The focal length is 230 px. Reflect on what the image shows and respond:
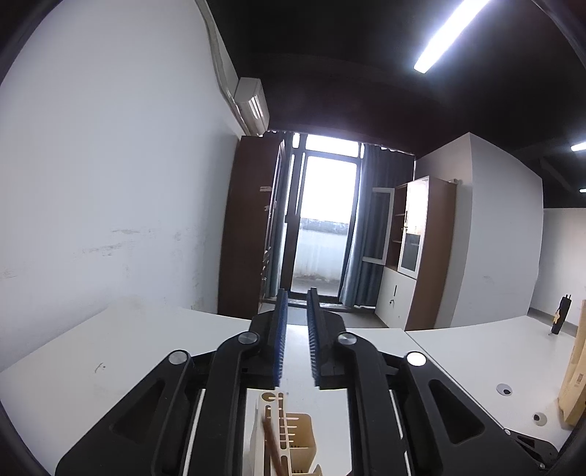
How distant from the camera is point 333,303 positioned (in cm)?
315.2

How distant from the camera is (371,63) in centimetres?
167.6

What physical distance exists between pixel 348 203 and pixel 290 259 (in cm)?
116.5

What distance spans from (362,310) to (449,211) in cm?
178.3

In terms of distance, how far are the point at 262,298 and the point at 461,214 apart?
2.379m

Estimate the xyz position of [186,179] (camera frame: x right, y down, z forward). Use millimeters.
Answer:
(-692, -396, 1271)

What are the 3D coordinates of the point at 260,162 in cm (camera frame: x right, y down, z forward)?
(-34.1, -77.4, 207.6)

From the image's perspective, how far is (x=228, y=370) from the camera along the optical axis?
6.0 cm

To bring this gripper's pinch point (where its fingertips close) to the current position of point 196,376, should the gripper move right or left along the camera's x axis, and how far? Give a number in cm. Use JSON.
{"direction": "left", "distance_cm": 3.4}

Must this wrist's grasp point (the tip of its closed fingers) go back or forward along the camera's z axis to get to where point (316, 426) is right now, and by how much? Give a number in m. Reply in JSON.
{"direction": "forward", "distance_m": 0.193}

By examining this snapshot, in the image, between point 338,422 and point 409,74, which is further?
point 409,74

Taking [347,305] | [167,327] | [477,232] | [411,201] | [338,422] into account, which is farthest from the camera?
[347,305]

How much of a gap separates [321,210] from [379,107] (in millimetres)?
1672

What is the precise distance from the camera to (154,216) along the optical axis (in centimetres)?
99.2

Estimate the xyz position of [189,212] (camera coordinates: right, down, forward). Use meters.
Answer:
(-0.714, -0.204, 1.393)

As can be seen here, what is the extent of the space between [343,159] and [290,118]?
99.3 cm

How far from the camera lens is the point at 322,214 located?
3.223 meters

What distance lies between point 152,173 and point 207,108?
2.343 feet

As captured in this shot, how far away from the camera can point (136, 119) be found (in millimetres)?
666

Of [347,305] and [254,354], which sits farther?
[347,305]

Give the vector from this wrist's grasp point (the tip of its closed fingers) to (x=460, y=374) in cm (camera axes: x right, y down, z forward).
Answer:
(50.0, 36.4, 32.4)

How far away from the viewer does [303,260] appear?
10.838ft

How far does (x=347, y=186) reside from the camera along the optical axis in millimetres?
3159

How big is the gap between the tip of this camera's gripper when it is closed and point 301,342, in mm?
603

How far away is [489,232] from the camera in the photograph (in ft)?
5.361

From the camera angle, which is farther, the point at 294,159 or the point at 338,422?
the point at 294,159

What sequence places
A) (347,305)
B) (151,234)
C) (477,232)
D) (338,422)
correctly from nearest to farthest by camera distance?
(338,422) < (151,234) < (477,232) < (347,305)
